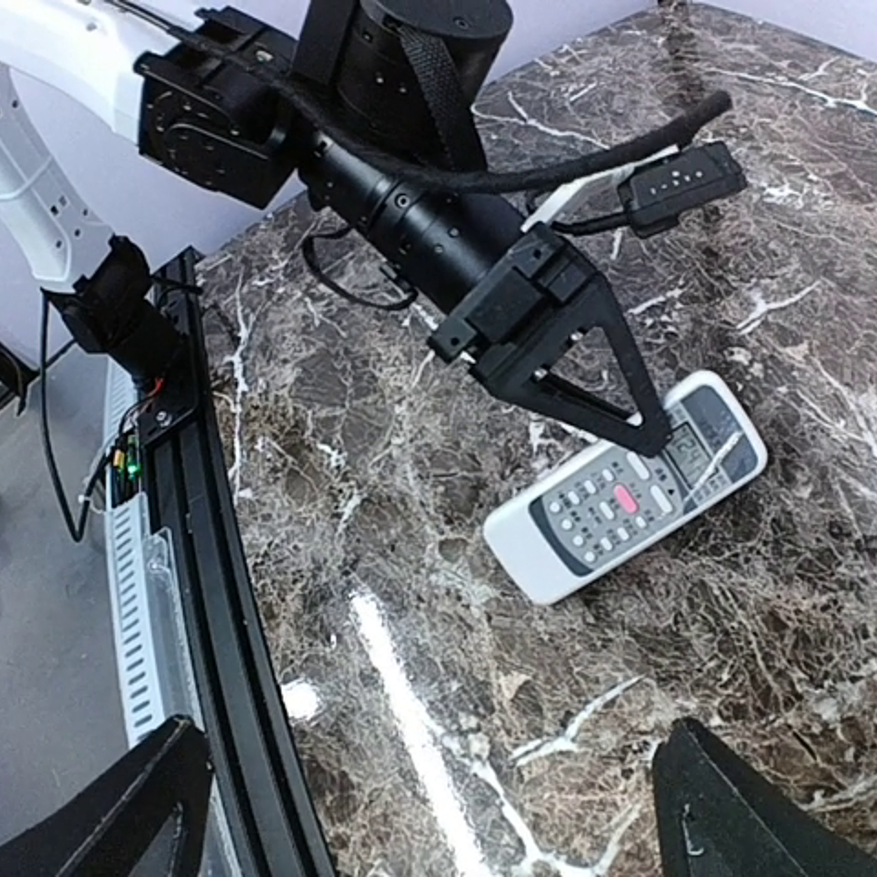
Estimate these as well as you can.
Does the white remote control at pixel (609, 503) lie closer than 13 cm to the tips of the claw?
No.

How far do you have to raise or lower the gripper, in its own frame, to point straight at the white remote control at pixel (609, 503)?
Down by 5.9 cm.

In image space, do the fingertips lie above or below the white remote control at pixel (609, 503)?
Below.

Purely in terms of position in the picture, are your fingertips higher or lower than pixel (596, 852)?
Higher.

